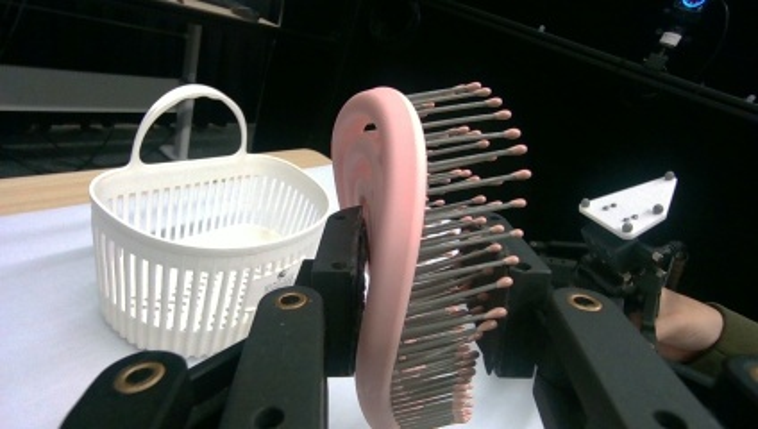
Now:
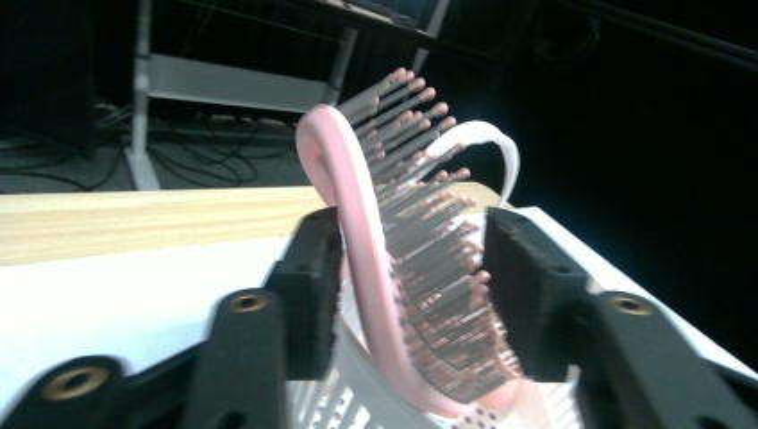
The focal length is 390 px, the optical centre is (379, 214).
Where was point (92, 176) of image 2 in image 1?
out of view
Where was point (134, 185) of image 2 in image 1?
out of view
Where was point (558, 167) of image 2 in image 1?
hidden
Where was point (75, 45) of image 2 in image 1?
out of view
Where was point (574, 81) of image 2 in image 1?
[407, 57]
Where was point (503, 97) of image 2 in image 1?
[353, 77]
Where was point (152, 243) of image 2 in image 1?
out of view
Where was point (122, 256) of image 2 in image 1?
out of view
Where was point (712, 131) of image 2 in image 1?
[508, 89]
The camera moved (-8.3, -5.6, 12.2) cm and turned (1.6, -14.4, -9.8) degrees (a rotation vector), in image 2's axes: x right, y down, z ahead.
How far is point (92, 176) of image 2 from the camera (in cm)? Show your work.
Same point in image 1: out of view, so can't triangulate
Depth ≈ 131.5 cm
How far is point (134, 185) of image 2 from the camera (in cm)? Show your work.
Same point in image 1: out of view, so can't triangulate
Depth ≈ 134.5 cm
